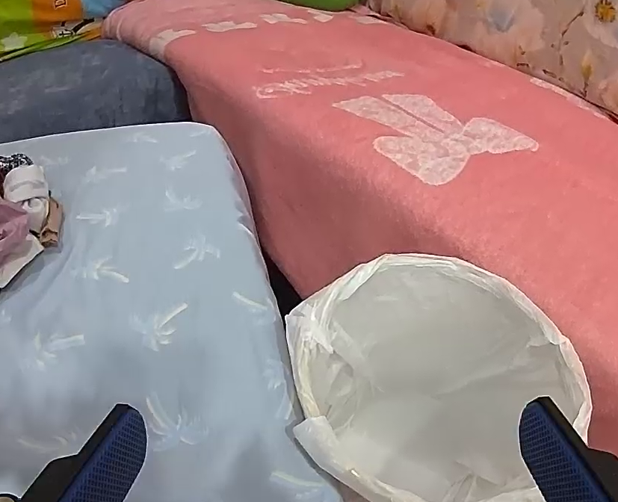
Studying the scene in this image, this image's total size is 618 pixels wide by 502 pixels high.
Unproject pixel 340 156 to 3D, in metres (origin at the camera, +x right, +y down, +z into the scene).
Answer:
(0.036, -0.112, 0.538)

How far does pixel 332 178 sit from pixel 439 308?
0.664 ft

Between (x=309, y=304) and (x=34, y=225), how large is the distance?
0.925 feet

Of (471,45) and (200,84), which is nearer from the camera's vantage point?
(200,84)

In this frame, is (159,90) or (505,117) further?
(159,90)

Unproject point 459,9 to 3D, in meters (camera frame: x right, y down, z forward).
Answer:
(0.373, -0.624, 1.024)

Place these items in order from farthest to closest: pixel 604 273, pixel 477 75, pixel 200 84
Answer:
pixel 477 75 → pixel 200 84 → pixel 604 273

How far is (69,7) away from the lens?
0.93 metres

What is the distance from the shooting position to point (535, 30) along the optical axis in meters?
0.89

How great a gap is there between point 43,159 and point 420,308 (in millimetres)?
506

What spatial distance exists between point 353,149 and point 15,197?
1.229 ft

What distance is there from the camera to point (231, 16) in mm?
991

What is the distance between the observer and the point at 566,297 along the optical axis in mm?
381

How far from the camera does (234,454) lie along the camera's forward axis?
0.923 ft

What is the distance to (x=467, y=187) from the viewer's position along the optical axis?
50.4 centimetres

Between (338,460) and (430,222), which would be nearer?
(338,460)

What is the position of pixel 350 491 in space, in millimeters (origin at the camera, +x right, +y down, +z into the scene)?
(25, 157, 273)

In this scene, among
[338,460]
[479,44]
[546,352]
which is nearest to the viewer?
[338,460]

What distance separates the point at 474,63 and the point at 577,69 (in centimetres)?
23.7

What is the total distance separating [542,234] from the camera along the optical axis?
17.88 inches

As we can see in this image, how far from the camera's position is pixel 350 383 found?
49.7cm

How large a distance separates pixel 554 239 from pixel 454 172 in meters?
0.14

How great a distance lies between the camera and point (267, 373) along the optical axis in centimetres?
33.5
